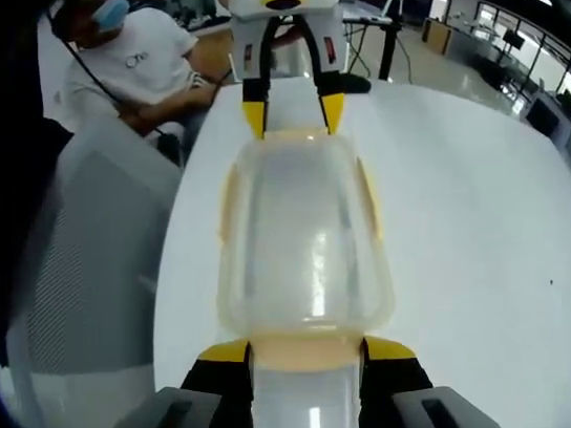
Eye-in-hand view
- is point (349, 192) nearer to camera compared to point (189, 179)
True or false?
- true
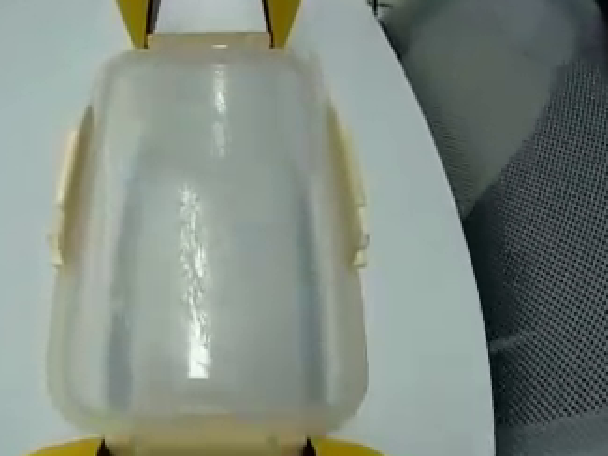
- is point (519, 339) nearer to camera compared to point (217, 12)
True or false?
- true
